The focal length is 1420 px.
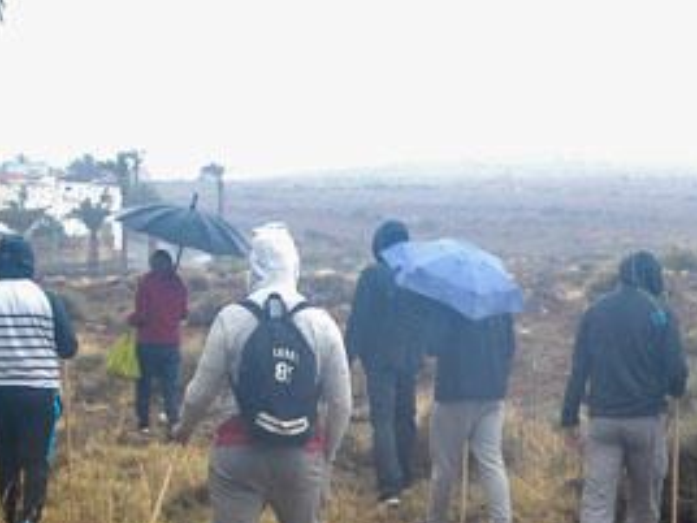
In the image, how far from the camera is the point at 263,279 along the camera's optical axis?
6138 millimetres

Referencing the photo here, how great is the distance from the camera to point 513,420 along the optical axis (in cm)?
1314

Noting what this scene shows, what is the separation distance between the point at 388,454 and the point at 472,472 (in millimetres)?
1105

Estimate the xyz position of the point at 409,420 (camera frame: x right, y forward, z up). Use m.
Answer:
(0.45, 10.37, -1.16)

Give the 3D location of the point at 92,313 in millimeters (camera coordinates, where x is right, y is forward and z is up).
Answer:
(-4835, 27312, -1002)

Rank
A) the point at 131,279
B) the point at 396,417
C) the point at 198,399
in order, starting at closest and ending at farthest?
the point at 198,399 < the point at 396,417 < the point at 131,279

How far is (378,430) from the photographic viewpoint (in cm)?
1010

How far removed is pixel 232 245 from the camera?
11.5 metres

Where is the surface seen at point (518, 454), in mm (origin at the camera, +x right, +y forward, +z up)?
(1402, 11589, -1584)

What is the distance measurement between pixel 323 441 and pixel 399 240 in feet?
12.0

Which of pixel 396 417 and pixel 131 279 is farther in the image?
pixel 131 279

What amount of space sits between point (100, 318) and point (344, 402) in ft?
67.1

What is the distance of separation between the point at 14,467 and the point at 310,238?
161 feet

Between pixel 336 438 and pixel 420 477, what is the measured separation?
4934 millimetres

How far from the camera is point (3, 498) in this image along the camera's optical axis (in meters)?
8.22

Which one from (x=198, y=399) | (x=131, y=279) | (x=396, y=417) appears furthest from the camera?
(x=131, y=279)

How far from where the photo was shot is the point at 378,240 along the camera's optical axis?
31.5ft

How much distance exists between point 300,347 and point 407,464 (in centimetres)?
471

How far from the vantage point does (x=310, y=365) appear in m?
6.02

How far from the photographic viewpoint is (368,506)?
1001cm

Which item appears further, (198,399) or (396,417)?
(396,417)

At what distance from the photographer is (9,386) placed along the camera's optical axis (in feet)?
25.7
